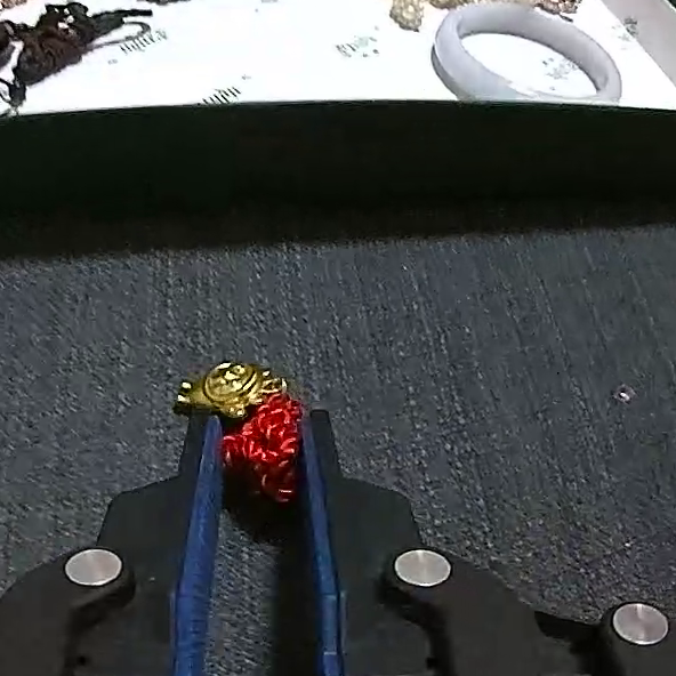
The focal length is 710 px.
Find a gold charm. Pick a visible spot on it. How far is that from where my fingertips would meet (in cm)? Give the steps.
Where the fingertips would meet: at (260, 443), depth ~ 13.1 cm
Gold charm: at (225, 391), depth ~ 13.9 cm
Forward = object depth - fingertip depth = 13.9 - 13.1 = 0.8 cm
Right of the fingertips ~ -0.7 cm
Down from the fingertips ~ -0.9 cm
Total distance = sqrt(forward**2 + right**2 + down**2) = sqrt(0.8**2 + (-0.7)**2 + (-0.9)**2) = 1.4 cm
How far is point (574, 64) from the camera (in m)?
0.238
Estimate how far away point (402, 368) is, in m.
0.151
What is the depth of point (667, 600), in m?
0.115
